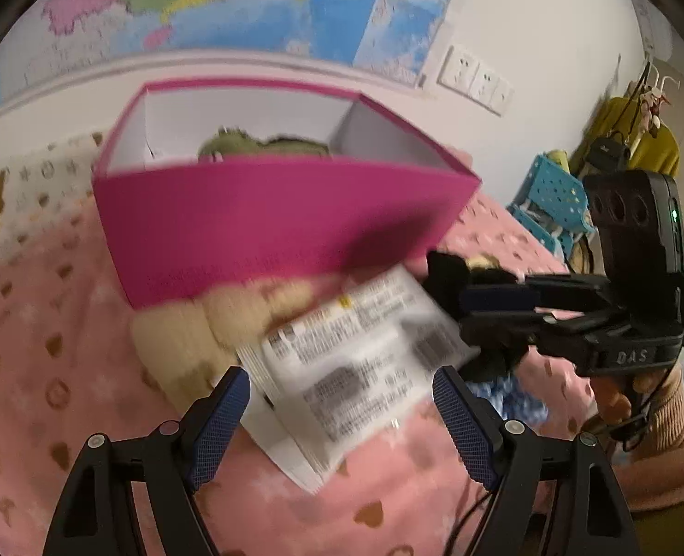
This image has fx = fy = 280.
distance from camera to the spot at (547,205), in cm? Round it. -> 75 cm
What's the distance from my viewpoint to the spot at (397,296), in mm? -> 180 mm
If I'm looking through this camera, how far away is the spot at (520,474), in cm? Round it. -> 5 cm
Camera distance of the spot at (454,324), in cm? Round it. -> 18 cm
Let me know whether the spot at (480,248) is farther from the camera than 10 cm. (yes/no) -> yes
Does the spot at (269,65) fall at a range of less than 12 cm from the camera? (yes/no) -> no
